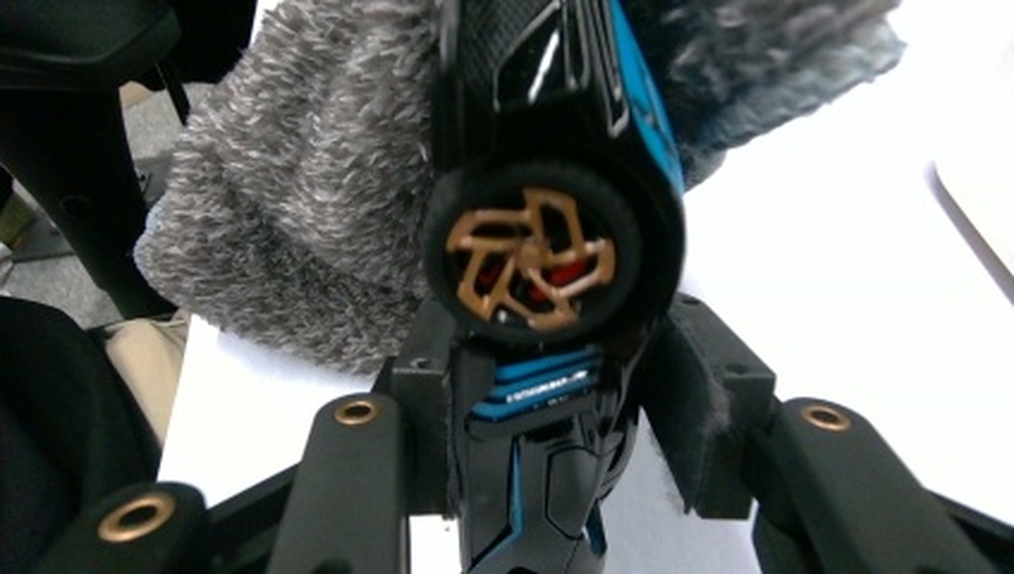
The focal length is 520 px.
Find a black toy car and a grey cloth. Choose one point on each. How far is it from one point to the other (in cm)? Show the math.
Black toy car: pixel (553, 230), depth ≈ 6.7 cm
Grey cloth: pixel (281, 245), depth ≈ 16.8 cm
Gap in the image plane ≈ 7.9 cm
Depth gap = 16.8 − 6.7 = 10.1 cm
Total distance = √(gap in the image plane² + depth gap²) = √(7.9² + 10.1²) = 12.8 cm
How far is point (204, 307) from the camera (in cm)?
17.4
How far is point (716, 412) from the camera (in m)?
0.072
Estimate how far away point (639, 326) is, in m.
0.077
